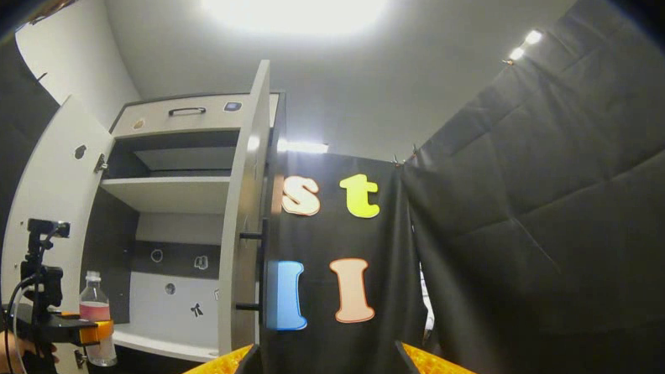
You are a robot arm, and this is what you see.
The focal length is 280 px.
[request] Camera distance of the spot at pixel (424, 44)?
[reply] 170.6cm, roughly.
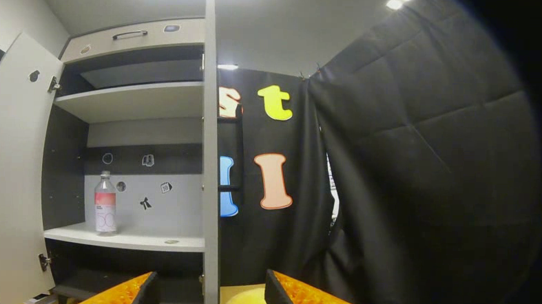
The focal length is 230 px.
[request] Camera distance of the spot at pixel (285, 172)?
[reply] 112.5cm, roughly.
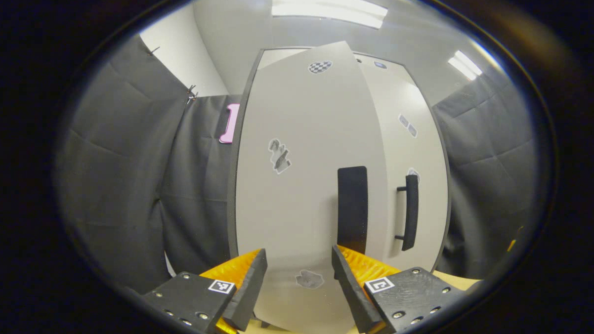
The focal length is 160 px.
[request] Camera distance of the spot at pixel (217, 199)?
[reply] 75.9cm, roughly.
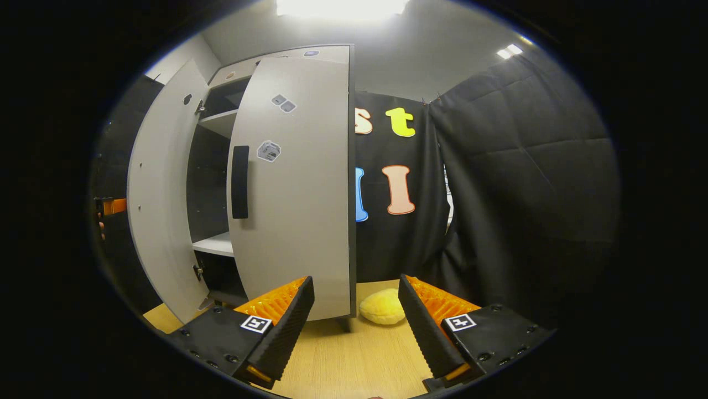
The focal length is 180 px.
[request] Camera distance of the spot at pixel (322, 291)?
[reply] 35.0cm, roughly.
